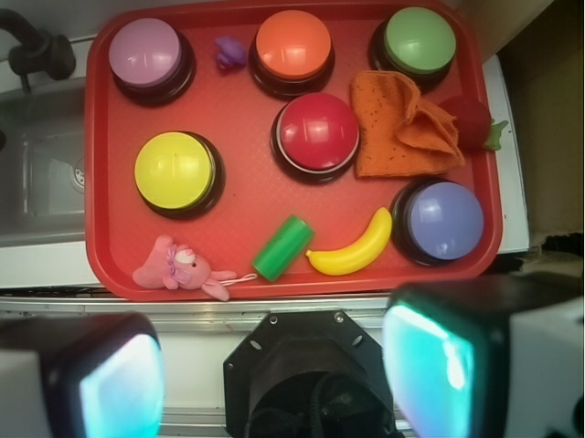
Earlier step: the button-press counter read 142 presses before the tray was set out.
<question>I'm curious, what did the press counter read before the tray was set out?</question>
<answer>142 presses</answer>
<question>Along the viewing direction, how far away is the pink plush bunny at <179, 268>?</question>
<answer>265 millimetres</answer>
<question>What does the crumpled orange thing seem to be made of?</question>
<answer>Soft cloth</answer>
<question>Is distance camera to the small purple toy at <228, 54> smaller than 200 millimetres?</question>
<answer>no</answer>
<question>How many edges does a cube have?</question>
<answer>Twelve edges</answer>
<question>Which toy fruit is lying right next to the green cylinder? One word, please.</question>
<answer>Banana</answer>
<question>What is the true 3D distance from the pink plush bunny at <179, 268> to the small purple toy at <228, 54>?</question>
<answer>209 millimetres</answer>
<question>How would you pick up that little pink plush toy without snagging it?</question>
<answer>Grip it gently around its soft body and keep clear of the thin string loop.</answer>
